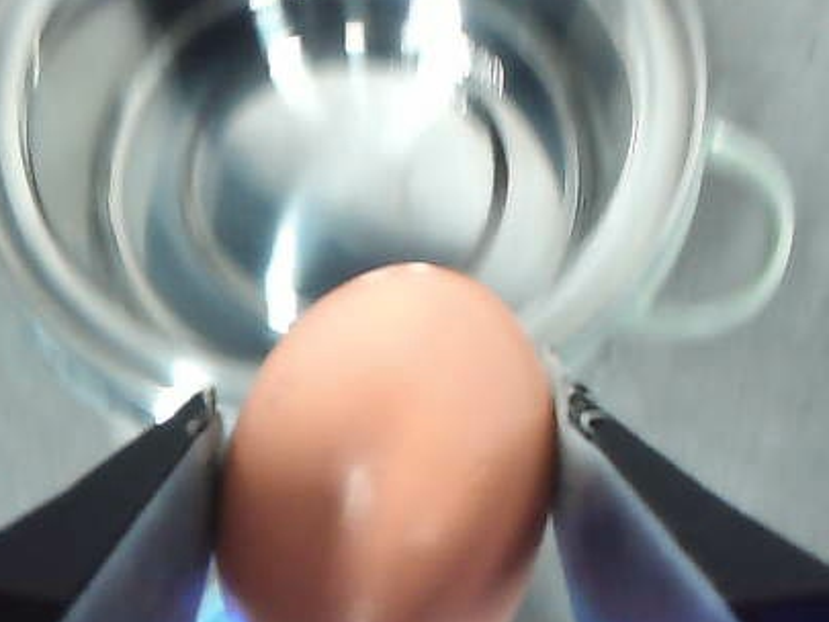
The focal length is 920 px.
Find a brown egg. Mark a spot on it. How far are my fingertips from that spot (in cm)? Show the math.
Where the fingertips would meet: at (386, 410), depth ~ 13.4 cm
Brown egg: at (385, 485), depth ~ 10.2 cm
Ahead = object depth - fingertip depth = 10.2 - 13.4 = -3.2 cm
Right of the fingertips ~ 0.0 cm
Down from the fingertips ~ 0.2 cm
Straight-line distance = sqrt(ahead**2 + right**2 + down**2) = sqrt((-3.2)**2 + 0.0**2 + 0.2**2) = 3.2 cm
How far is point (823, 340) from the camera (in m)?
0.395
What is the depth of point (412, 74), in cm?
40.4
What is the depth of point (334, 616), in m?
0.099
